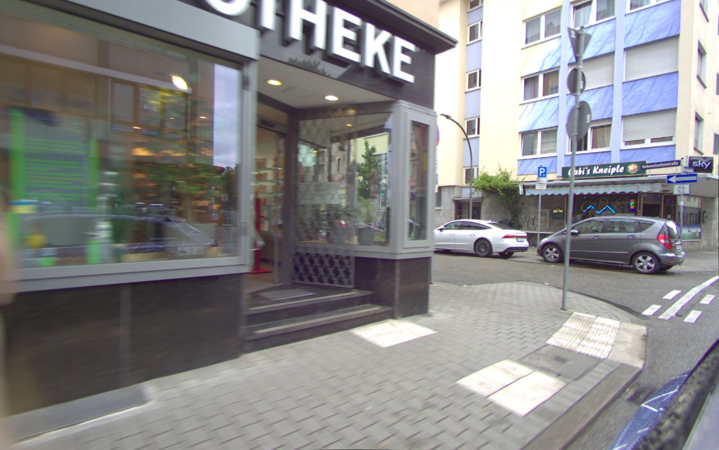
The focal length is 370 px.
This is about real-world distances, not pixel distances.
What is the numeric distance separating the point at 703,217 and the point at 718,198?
70.6 inches

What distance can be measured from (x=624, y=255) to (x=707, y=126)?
10.2 metres

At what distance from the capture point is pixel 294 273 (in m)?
5.34

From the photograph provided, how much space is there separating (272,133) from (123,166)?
216 cm

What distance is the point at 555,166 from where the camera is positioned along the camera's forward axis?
58.3 feet

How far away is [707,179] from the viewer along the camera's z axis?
45.2 ft

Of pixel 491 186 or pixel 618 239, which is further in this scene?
pixel 491 186

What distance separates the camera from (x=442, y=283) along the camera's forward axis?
8.44m

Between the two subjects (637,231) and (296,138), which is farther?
(637,231)

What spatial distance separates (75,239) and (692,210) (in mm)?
22565

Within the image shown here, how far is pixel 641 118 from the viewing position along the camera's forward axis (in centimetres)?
1543

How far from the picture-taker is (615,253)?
36.0 feet

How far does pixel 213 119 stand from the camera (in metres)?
3.51

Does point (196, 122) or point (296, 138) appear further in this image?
point (296, 138)

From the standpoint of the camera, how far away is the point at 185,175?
343cm

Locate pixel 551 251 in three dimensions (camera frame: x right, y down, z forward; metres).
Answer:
(6.59, 1.00, 12.44)

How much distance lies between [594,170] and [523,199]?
4.18 m

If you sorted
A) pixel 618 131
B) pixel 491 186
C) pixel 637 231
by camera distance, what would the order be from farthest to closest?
pixel 491 186
pixel 618 131
pixel 637 231

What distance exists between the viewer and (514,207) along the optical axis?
19165 millimetres

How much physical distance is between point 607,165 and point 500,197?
5755 mm

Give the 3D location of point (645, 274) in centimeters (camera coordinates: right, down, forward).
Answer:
(774, 137, 990)

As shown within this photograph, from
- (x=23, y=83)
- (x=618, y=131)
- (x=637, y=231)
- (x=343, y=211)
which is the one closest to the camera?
(x=23, y=83)

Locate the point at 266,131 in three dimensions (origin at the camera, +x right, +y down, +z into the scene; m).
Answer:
(-1.22, -1.19, 5.15)
